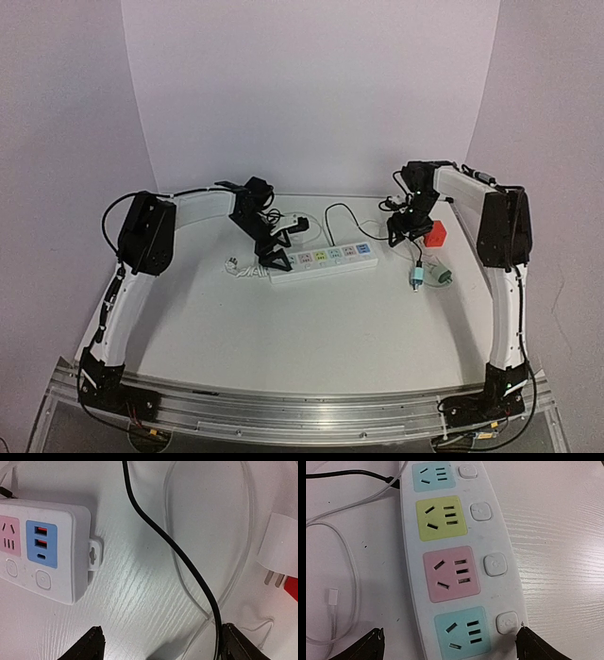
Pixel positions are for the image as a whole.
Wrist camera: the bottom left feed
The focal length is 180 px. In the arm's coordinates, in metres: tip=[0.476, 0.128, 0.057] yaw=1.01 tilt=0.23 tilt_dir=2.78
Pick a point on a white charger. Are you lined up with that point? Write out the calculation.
White charger: pixel (285, 548)
Where the gripper would land: (164, 589)
Gap right in the picture ≈ 0.092 m
Gap up in the picture ≈ 0.044 m
Picture right, in the arm's axes = (cos(yaw), sin(yaw)) = (cos(1.01), sin(1.01)) = (0.532, 0.847)
Picture up, in the arm's axes = (-sin(yaw), cos(yaw)) = (-0.847, 0.532)
Move = gap right * picture right + gap up * picture up = 0.092 * (0.532, 0.847) + 0.044 * (-0.847, 0.532) = (0.012, 0.101) m
Goal = tip + move = (0.476, 0.128) + (0.012, 0.101) = (0.488, 0.229) m
Length of the move = sqrt(0.012^2 + 0.101^2) = 0.102 m
Lined up (within 0.02 m)? 0.102 >= 0.02, so no
